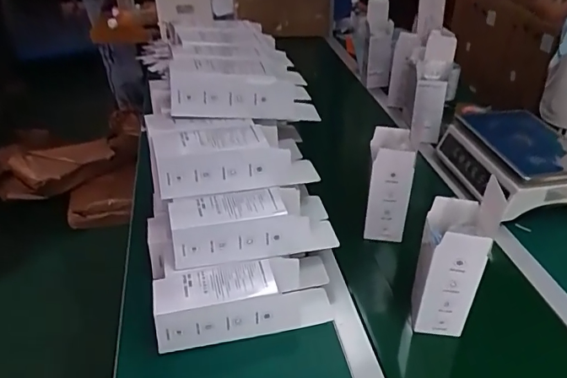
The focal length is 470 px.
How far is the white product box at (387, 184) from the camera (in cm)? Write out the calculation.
Edge pixels: (395, 127), (386, 241)
Physical size ~ 20.7 cm
Size in pixels = sqrt((395 - 386)**2 + (241 - 127)**2) = 114 px
Distance from the camera = focal length * physical size / size in pixels = 470 * 20.7 / 114 = 85.3 cm
